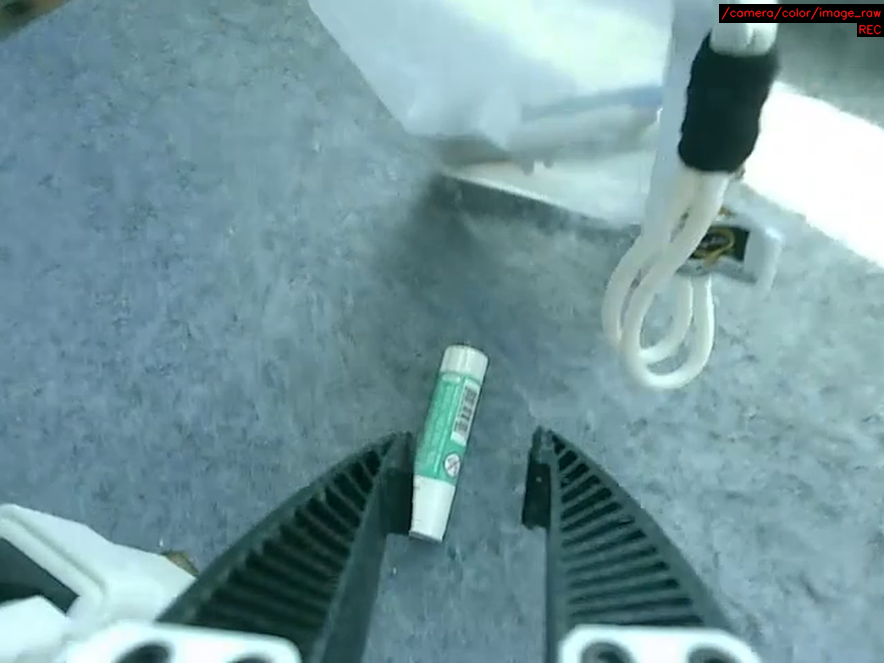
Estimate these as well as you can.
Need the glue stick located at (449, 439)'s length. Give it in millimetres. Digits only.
83
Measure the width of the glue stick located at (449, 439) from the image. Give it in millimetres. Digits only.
19
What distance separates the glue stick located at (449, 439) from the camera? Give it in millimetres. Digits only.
254
